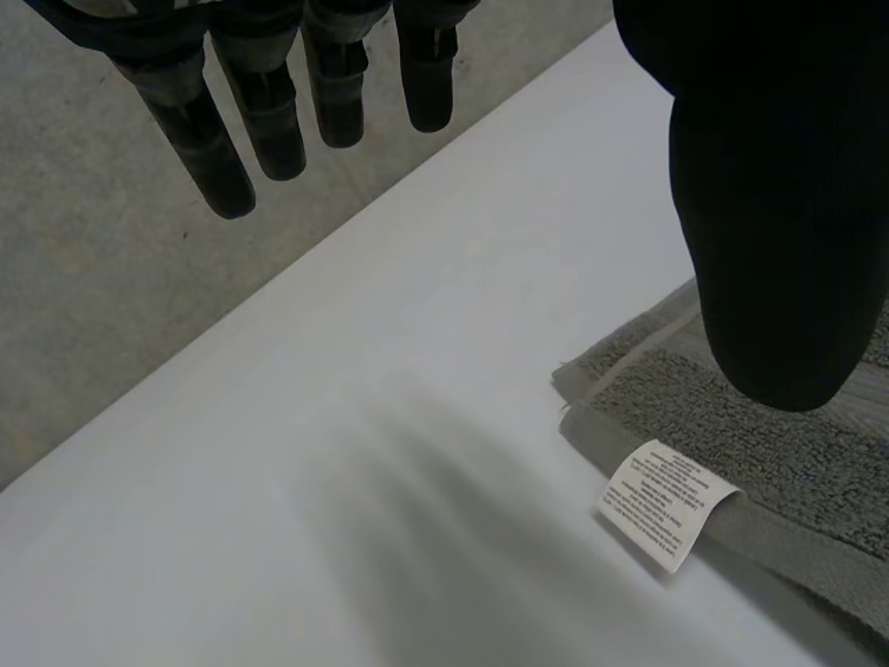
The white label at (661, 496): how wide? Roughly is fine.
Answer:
about 4 cm
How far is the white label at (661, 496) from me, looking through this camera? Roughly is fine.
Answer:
about 22 cm
